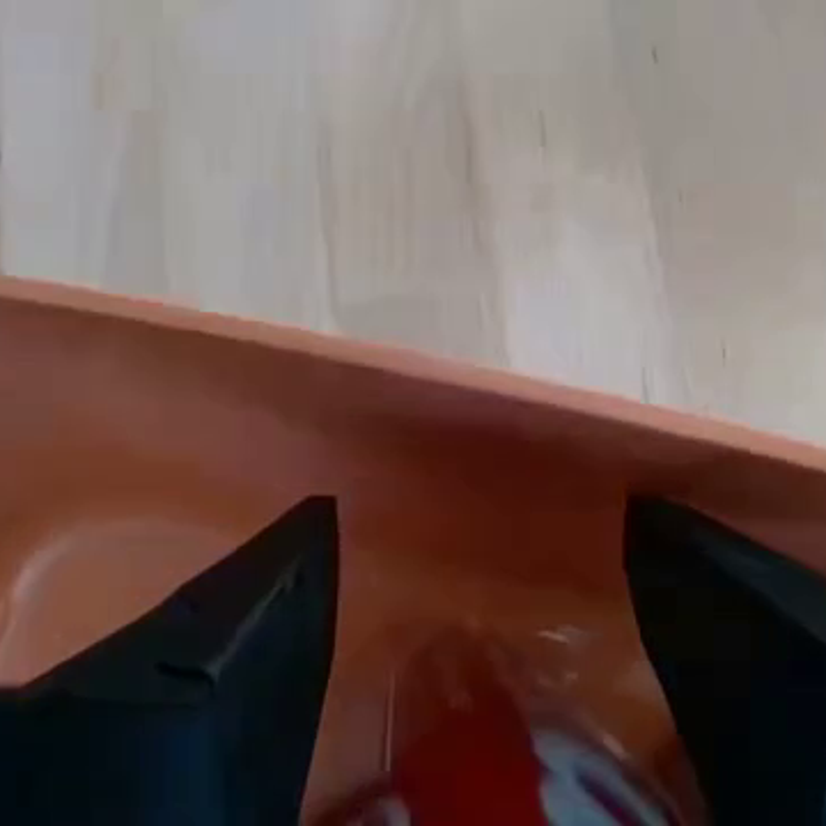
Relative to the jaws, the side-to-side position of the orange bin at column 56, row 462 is 8 centimeters left.
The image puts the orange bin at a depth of 15 centimeters.
